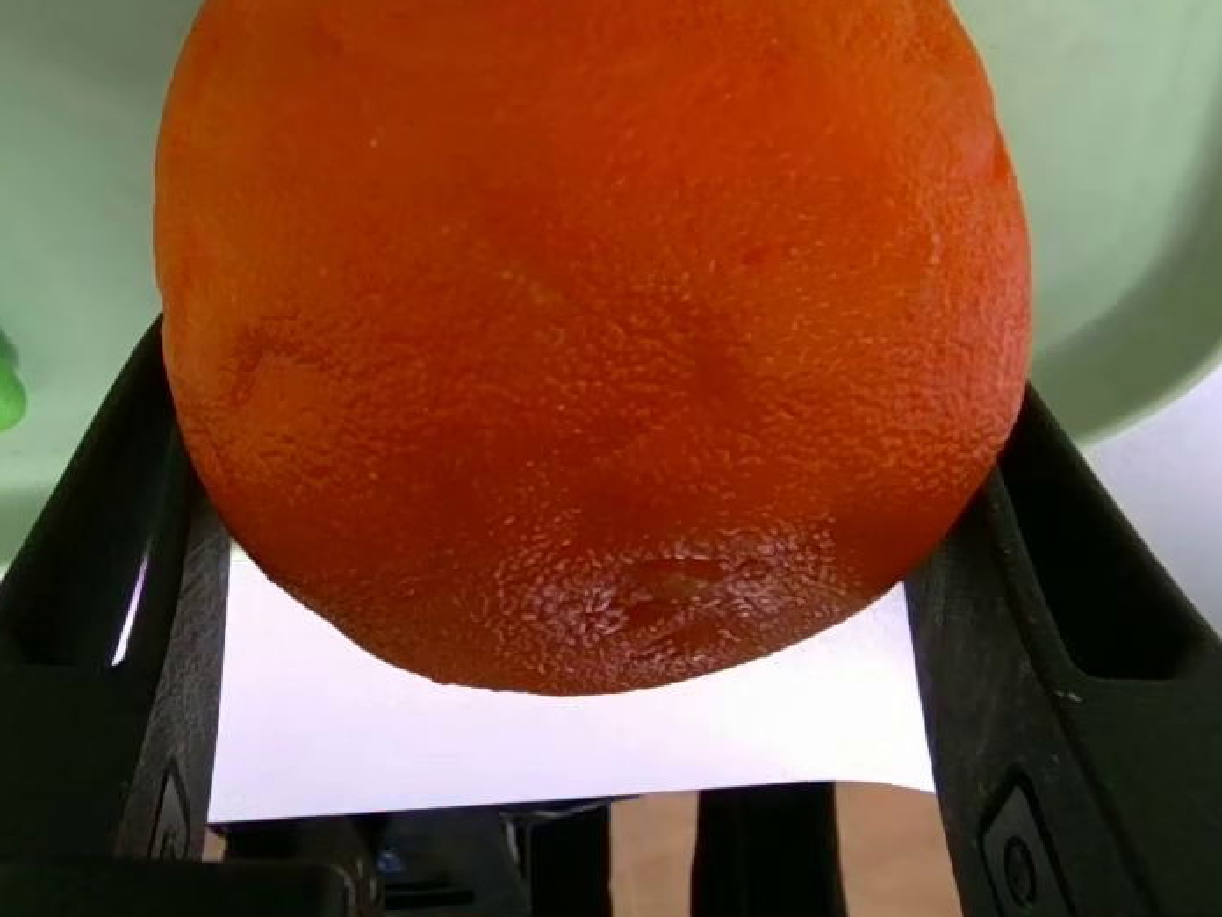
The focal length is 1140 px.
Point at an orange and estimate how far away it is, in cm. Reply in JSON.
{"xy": [594, 229], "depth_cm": 7.7}
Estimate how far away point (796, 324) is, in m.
0.08
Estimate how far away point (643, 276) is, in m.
0.08
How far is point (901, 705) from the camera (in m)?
0.25
